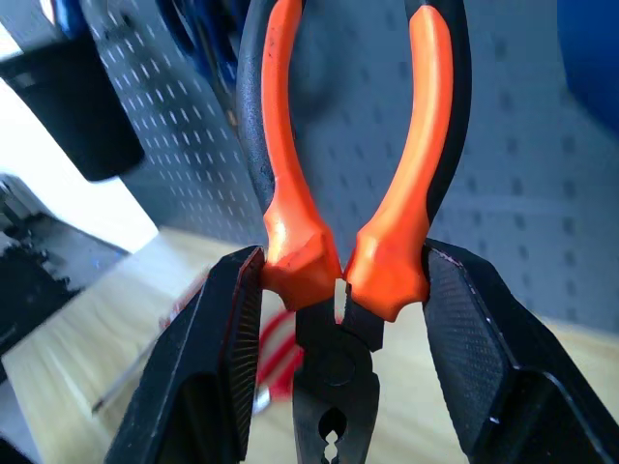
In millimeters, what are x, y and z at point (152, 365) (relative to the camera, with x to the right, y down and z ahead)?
(-26, 23, 64)

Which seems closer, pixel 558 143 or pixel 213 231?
pixel 558 143

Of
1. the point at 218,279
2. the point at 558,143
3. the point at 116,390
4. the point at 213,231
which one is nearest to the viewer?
the point at 218,279

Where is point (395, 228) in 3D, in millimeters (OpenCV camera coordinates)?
(20, -1, 86)

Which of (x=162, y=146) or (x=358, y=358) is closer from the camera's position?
(x=358, y=358)

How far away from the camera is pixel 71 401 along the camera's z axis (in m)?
0.425

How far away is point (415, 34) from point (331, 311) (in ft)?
0.226

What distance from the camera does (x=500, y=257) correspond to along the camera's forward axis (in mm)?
246

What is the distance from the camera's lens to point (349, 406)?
3.60 inches

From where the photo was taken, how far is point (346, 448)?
0.093 meters

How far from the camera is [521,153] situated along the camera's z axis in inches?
7.56

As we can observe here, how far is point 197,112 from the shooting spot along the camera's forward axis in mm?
350

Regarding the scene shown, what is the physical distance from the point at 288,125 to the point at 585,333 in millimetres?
255

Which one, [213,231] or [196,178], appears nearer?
[196,178]

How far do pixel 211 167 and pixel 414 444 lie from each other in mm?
310

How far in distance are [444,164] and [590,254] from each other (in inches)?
6.92

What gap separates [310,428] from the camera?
9.4 cm

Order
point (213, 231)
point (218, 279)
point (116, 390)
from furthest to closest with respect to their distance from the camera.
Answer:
point (213, 231) > point (116, 390) > point (218, 279)

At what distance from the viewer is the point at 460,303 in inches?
2.93

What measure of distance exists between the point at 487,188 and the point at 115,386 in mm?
408

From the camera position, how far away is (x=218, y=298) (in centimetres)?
7.4

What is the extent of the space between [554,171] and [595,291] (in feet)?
0.279

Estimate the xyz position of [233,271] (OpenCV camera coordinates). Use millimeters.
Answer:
(-16, 9, 84)
